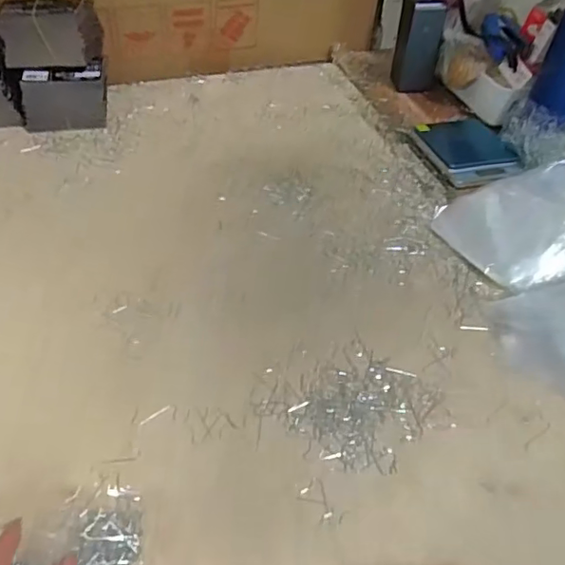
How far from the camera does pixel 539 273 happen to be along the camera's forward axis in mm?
552

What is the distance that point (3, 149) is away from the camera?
2.194 feet

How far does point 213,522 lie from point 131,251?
0.287 metres

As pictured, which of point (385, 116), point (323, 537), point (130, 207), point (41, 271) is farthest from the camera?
point (385, 116)

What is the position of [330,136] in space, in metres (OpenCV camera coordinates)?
(0.063, -0.191, 0.731)

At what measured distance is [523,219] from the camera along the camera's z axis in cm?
56.6

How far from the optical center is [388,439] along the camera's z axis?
44.0cm

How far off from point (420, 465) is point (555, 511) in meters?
0.096

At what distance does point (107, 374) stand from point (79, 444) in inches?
2.52

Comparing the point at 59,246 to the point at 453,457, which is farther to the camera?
the point at 59,246

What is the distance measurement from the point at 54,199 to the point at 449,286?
43.4 cm

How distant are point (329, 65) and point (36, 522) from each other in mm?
748

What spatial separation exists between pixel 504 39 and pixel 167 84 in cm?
46.2

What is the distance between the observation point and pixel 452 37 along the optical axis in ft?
2.515

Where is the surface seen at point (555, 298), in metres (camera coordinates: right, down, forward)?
(0.254, 0.015, 0.527)

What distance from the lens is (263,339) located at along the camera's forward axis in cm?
49.6

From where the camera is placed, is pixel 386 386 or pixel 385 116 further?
pixel 385 116

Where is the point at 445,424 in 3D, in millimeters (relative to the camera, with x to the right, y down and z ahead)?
(131, 114, 454)

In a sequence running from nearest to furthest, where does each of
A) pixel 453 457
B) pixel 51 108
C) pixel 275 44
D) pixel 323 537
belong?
pixel 323 537, pixel 453 457, pixel 51 108, pixel 275 44

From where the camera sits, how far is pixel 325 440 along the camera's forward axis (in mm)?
432

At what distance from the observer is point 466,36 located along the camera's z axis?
2.486 ft

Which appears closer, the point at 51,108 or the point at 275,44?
the point at 51,108

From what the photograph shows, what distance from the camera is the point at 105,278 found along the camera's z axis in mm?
538
